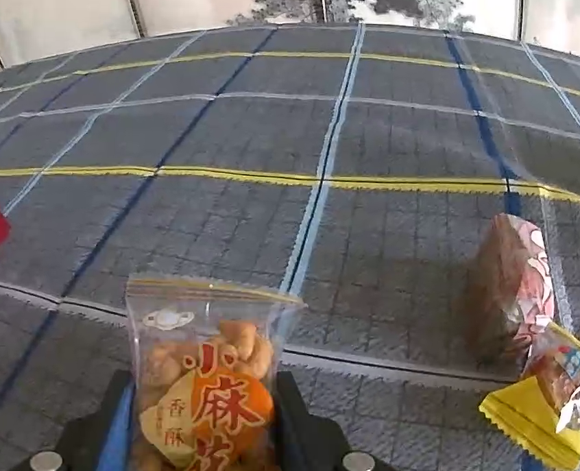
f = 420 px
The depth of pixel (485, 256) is 15.7 centimetres.
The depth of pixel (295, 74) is 35.9 centimetres.
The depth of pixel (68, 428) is 7.8 centimetres.
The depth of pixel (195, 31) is 52.1 centimetres.
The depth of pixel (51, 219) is 23.1 centimetres.
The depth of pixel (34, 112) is 38.3 centimetres.
